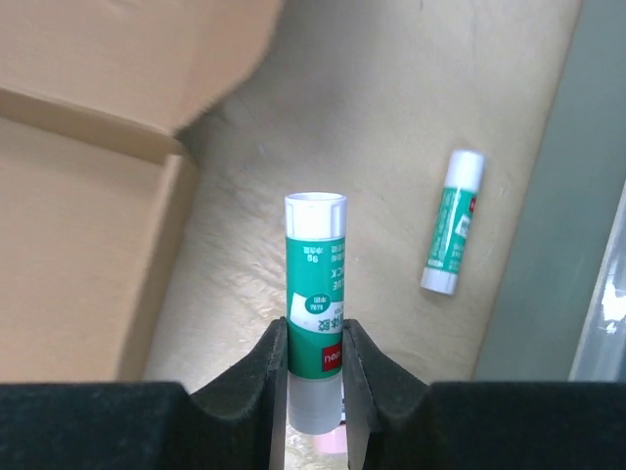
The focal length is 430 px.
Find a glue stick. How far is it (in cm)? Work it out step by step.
Position in the image: (316, 210)
Endpoints: (287, 313), (343, 313)
Size in pixels = 343 - 287 = 56 px
Real size ≈ 1.8 cm
Distance = focal length * real size / size in pixels = 430 * 1.8 / 56 = 13.8 cm
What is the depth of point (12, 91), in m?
0.168
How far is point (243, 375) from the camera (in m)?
0.089
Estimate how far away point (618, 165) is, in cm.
16.9
